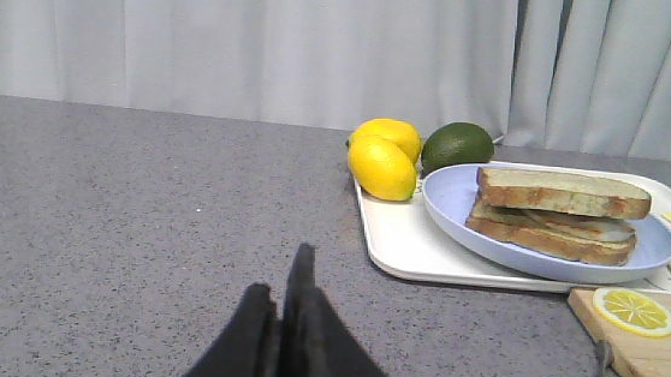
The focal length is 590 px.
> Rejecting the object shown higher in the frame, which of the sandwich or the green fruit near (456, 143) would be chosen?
the sandwich
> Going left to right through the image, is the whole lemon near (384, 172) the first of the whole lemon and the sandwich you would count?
yes
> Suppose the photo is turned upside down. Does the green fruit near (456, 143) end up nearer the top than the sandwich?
no
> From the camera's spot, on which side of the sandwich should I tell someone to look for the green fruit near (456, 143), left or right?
left
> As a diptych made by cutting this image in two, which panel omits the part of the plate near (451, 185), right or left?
left
